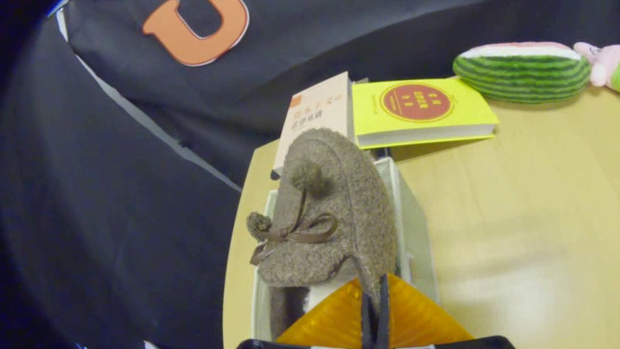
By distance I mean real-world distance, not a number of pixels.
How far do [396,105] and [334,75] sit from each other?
11.50 inches

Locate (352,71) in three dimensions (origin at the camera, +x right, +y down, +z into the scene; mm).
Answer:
(103, -327, 663)

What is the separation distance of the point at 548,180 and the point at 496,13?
1.770ft

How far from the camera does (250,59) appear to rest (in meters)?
0.667

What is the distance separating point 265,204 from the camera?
65.4cm

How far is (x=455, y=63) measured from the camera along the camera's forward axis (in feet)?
1.495

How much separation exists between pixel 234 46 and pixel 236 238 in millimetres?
593

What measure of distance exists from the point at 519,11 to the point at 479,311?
0.820 m

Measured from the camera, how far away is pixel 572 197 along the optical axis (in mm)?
244

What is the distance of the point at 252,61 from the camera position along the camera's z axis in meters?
0.673

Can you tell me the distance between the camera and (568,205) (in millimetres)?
244

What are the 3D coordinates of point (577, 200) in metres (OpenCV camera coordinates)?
(0.400, 0.043, 0.236)

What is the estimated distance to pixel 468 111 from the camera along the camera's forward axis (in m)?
0.412

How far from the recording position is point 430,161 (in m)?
0.459

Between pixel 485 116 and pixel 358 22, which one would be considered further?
pixel 358 22

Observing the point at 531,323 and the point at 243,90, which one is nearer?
the point at 531,323

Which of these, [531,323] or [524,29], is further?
[524,29]

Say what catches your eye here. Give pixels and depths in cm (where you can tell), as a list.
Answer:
- wooden table [570,220]: 23.0 cm
- cream book [317,112]: 55.5 cm
- yellow book [423,112]: 43.3 cm
- watermelon plush [522,73]: 31.8 cm
- white storage box [415,235]
- brown felt shoe [325,210]
